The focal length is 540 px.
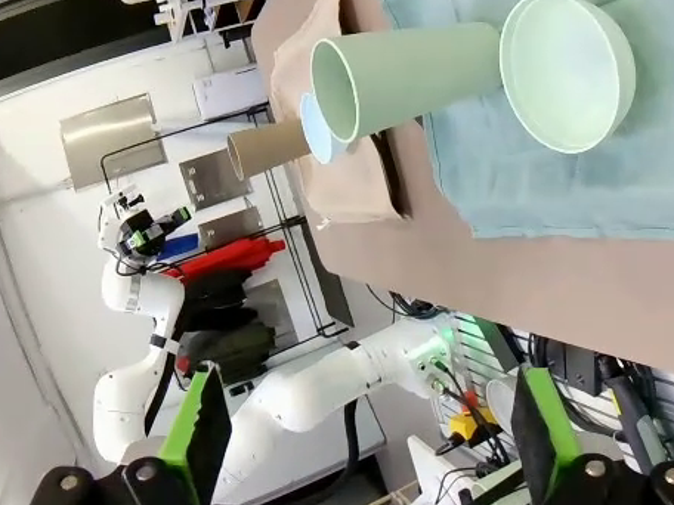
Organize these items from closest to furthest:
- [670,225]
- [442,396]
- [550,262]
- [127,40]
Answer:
1. [670,225]
2. [550,262]
3. [442,396]
4. [127,40]

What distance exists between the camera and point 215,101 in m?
4.188

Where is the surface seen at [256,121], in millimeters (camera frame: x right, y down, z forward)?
(-683, -1096, 4400)

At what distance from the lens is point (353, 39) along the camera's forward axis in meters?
0.389

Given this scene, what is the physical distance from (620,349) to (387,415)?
4.246 m

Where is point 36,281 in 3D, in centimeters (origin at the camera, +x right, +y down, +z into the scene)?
(-251.7, 25.7, 401.6)

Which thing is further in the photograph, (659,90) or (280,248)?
(280,248)

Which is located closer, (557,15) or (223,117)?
(557,15)

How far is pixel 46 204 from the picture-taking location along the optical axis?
3979 mm

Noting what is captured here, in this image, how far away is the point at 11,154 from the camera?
3.836 meters

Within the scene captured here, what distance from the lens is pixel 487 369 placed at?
1002 mm

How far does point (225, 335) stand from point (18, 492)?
2136 mm

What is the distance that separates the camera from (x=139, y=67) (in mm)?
4052

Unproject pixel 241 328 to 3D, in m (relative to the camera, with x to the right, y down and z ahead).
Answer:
(-0.804, 0.642, 4.454)

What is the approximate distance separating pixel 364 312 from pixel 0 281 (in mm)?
2918

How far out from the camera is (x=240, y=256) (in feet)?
14.126

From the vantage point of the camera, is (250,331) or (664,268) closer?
(664,268)

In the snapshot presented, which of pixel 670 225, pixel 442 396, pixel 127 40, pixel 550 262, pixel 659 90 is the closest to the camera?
pixel 659 90

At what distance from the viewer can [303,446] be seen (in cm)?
468.7

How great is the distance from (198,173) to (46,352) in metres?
2.028

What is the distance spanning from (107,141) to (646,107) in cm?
435.5

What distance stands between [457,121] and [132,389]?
0.849m

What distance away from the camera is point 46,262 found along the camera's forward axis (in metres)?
4.029
